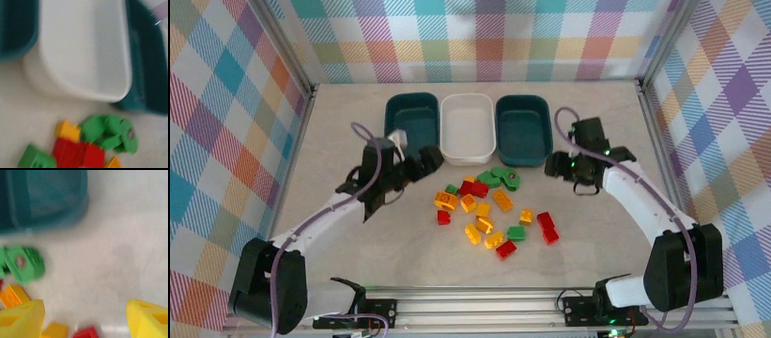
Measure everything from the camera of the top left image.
- how far do I still have to push forward to be even with the green brick at (38, 162)
Round it. Don't use digits.
- seven centimetres
- Operator question: is the green brick at (38, 162) on the right of the gripper? Yes or no?
- no
- On the wrist camera, does the arm need to shift up or down to be pointed dead at the green brick at (38, 162)?
- down
